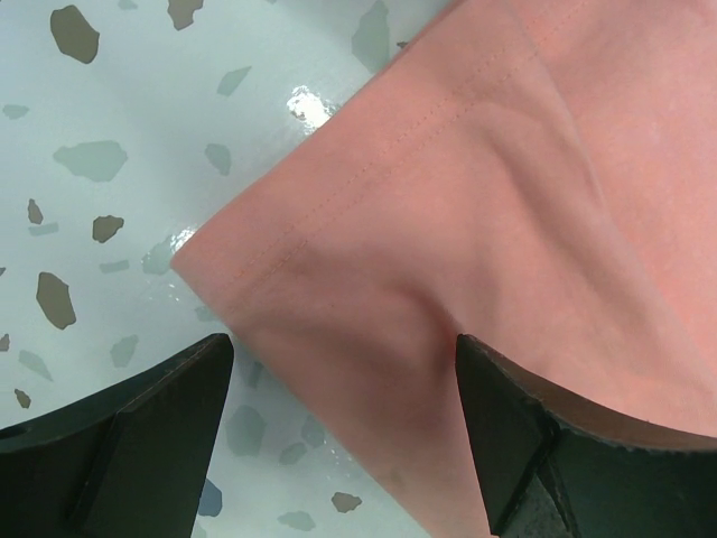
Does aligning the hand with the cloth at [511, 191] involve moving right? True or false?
True
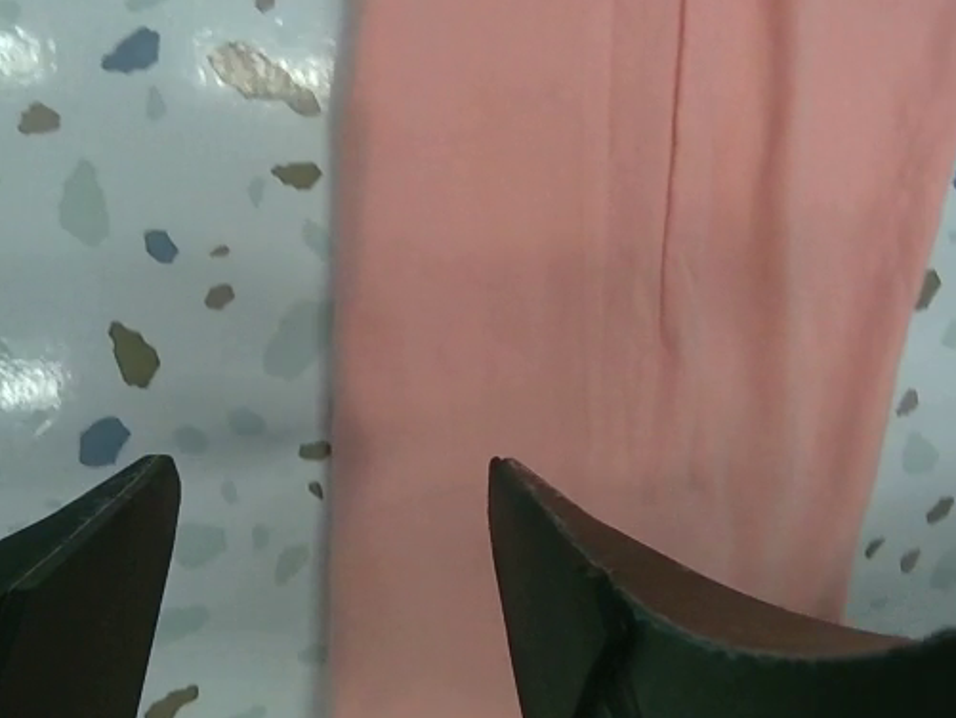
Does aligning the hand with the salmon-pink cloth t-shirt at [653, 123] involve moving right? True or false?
True
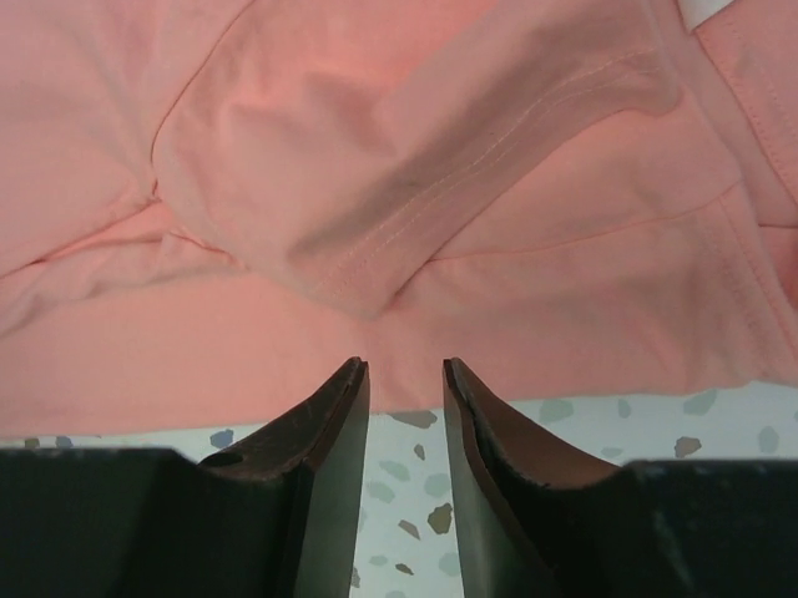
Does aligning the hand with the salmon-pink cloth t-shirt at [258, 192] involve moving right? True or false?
False
